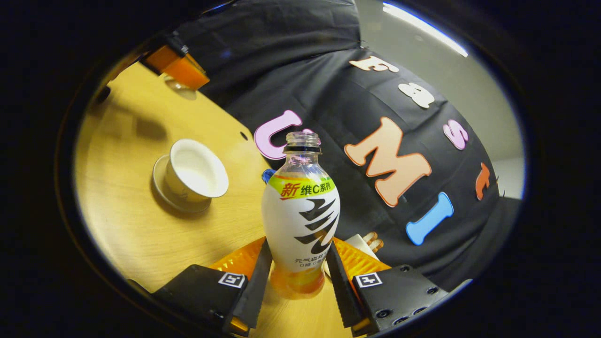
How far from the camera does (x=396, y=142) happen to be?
60.8 centimetres

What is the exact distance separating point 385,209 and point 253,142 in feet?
2.43

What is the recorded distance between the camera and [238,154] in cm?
51.5

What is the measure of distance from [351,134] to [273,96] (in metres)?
0.56

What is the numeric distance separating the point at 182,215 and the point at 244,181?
0.873 feet

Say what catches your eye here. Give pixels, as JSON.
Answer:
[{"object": "teacup", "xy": [195, 171]}]

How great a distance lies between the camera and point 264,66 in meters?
0.65

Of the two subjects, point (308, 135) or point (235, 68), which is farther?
point (235, 68)

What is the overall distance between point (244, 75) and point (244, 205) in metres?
0.80

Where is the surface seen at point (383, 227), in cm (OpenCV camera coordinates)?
(35.8, 27.2, 54.7)

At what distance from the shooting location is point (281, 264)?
0.342 ft

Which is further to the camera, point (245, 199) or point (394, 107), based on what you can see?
point (394, 107)

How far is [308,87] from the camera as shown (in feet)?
2.67

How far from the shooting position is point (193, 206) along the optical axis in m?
0.15

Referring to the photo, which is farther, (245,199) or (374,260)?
(245,199)

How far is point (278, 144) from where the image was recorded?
766mm

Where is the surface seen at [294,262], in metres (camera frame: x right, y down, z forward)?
(-0.006, 0.078, 0.097)

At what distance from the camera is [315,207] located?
0.09m
